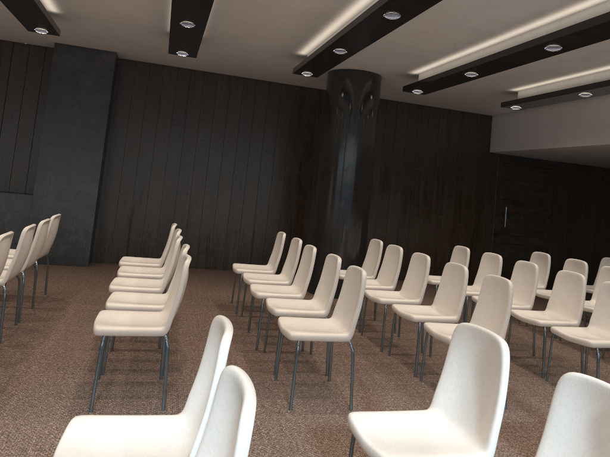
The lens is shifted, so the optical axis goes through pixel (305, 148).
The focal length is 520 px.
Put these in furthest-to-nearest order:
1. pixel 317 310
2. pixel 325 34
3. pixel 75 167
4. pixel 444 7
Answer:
1. pixel 75 167
2. pixel 325 34
3. pixel 444 7
4. pixel 317 310

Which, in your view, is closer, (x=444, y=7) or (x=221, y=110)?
(x=444, y=7)

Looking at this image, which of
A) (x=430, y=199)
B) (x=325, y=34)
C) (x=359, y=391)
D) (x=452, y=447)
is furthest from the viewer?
(x=430, y=199)

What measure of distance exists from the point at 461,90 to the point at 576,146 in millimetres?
1876

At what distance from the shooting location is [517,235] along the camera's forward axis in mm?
9899

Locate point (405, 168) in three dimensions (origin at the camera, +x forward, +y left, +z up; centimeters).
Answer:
(931, -179, -36)

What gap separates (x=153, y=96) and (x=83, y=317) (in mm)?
4073

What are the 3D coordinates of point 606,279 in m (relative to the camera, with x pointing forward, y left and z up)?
(6.00, -3.47, -1.51)

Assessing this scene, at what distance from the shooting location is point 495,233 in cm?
974

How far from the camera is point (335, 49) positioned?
5.51m

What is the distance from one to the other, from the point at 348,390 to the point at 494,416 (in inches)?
76.8

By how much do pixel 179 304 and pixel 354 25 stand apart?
281cm

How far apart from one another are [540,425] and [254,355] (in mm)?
2181

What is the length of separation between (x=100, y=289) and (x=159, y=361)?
254 cm

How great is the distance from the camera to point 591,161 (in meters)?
9.60

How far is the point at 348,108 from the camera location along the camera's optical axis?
725cm

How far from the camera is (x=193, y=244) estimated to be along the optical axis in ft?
27.1

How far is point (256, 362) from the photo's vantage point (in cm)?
420

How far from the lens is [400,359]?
4663 mm

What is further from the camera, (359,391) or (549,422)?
(359,391)

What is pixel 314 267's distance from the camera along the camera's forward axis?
722 centimetres

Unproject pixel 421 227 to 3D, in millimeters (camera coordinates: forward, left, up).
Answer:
(9346, -2085, -1417)
